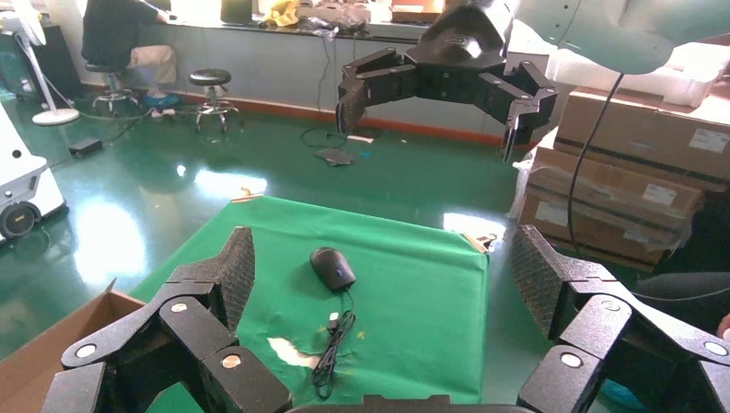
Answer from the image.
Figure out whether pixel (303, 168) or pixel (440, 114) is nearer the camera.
pixel (303, 168)
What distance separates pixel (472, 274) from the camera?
approx. 0.76 m
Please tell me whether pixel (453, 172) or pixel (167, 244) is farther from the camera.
pixel (453, 172)
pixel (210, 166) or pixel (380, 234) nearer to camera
pixel (380, 234)
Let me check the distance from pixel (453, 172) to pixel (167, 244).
approx. 1.83 m
